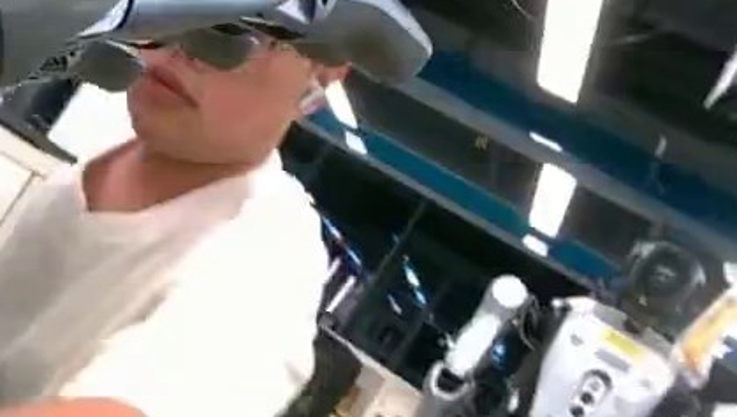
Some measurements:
range to the surface at (678, 398)	1.84 m
viewer distance to the surface at (628, 328)	1.92 m
the surface at (628, 328) / the surface at (678, 398) distance	0.19 m
measured depth of the surface at (732, 317)	1.85 m
the surface at (648, 266) camera distance	2.02 m
the surface at (452, 395) camera depth	1.95 m
